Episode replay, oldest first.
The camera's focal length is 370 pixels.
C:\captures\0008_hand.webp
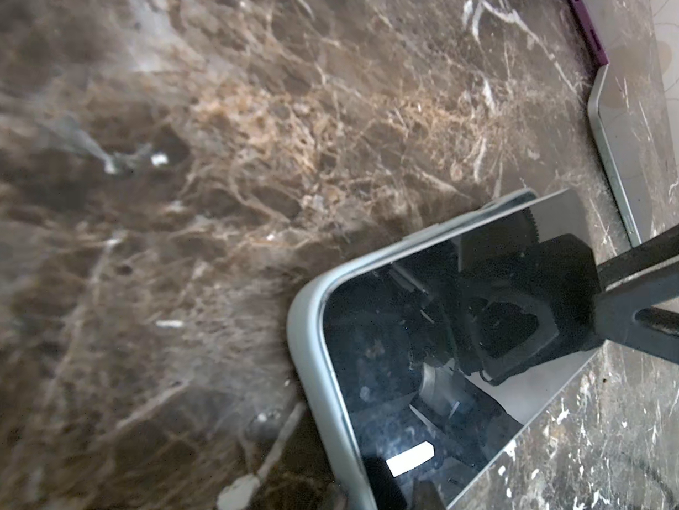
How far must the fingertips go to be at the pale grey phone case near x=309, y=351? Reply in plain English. Measured at the fingertips, my distance to the pale grey phone case near x=309, y=351 is 4.2 cm.
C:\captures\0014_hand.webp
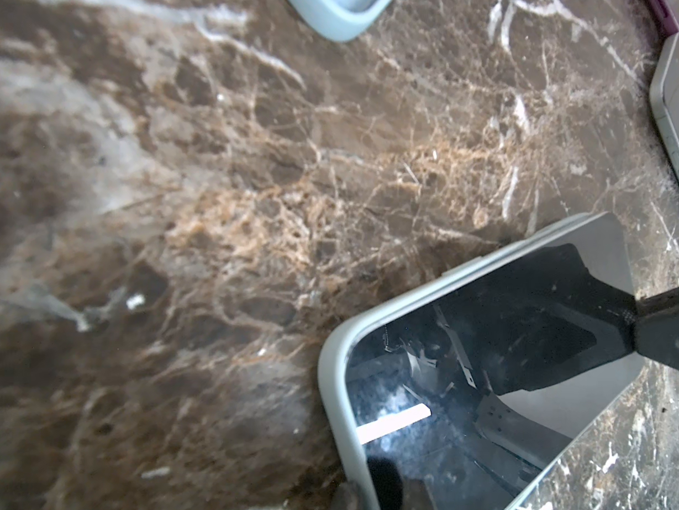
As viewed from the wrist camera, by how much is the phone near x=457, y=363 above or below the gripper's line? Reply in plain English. Looking through the wrist camera, the vertical separation between the gripper's forward line and the phone near x=457, y=363 is 1.9 cm up.
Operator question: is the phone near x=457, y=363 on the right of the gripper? yep
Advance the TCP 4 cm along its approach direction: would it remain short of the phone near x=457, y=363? nope
